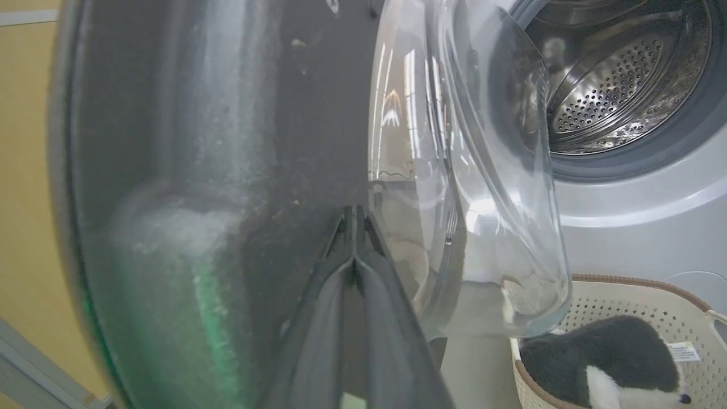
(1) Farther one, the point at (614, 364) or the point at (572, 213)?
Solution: In terms of distance to the camera, between the point at (614, 364) and the point at (572, 213) the larger belongs to the point at (572, 213).
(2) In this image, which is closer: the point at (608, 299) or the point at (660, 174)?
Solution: Between the point at (660, 174) and the point at (608, 299), the nearer to the camera turns out to be the point at (660, 174).
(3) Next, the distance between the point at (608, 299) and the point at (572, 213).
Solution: The point at (608, 299) and the point at (572, 213) are 170 mm apart.
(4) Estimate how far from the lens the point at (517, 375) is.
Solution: The estimated depth of the point at (517, 375) from the camera is 393 mm.
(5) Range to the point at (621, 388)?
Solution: The distance between the lens and the point at (621, 388) is 370 mm.
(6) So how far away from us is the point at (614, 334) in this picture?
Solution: The point at (614, 334) sits 412 mm from the camera.
